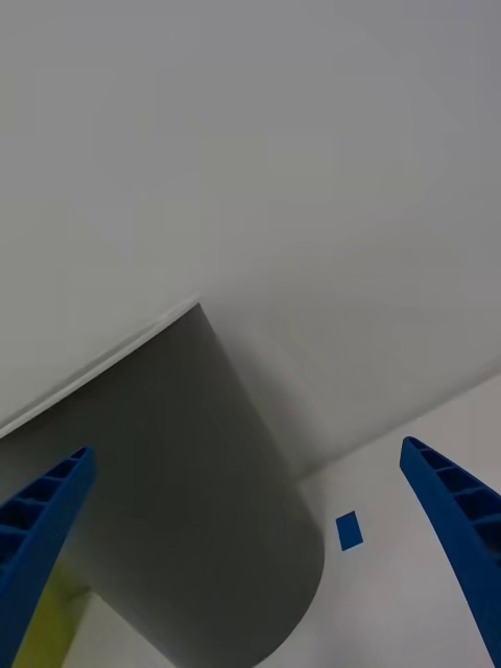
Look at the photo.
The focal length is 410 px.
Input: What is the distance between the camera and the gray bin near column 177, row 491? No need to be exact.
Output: about 25 cm
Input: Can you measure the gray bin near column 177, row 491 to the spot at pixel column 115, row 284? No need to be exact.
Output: about 23 cm
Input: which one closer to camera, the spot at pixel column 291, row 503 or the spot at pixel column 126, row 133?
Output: the spot at pixel column 291, row 503
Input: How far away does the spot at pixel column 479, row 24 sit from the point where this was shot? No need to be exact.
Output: about 34 cm
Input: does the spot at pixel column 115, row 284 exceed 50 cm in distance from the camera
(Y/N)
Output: N
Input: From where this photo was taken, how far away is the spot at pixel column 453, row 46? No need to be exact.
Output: about 35 cm
